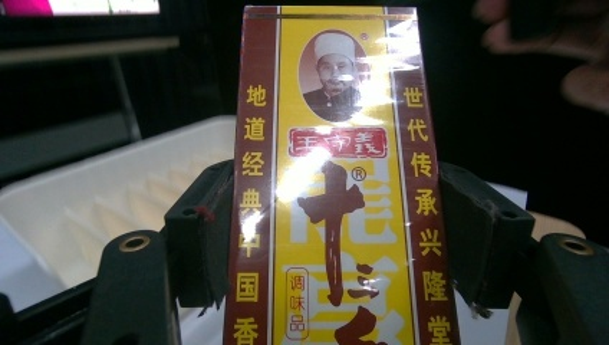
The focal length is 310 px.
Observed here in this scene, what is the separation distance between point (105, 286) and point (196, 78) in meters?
2.463

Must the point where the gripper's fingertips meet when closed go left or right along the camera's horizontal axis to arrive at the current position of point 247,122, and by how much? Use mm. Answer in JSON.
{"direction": "left", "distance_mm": 25}

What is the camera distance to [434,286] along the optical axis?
72 millimetres

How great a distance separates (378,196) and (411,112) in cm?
2.6

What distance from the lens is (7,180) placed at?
1.628m

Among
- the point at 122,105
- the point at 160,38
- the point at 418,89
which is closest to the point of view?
the point at 418,89

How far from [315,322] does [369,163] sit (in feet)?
0.133

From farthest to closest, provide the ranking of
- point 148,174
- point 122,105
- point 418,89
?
point 122,105, point 148,174, point 418,89

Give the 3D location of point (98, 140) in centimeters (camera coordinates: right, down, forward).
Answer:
(-110.1, -17.5, 165.2)

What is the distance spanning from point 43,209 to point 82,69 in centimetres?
177.4

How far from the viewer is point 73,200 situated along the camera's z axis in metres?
0.270

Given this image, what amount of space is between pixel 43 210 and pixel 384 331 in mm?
296

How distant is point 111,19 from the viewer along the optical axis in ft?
4.803

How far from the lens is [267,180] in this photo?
79mm

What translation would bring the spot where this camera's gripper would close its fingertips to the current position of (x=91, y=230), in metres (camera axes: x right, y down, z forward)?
(-0.174, 0.037, 0.125)

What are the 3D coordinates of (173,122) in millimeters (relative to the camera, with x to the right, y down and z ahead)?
(-1033, -392, 2441)

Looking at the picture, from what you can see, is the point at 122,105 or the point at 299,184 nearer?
the point at 299,184

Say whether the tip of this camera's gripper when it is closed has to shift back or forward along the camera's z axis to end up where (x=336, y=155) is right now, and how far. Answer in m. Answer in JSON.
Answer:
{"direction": "back", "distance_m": 0.032}

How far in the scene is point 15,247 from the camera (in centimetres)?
32.2

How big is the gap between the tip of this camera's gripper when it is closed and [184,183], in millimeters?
244

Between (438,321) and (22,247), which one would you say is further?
(22,247)

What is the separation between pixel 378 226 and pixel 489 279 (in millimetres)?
25

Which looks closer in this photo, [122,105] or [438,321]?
[438,321]

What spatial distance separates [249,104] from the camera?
86mm

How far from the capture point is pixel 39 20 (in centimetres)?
130.0

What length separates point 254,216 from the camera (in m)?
0.076

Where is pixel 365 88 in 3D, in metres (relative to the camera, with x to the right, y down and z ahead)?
(0.017, -0.024, 0.088)
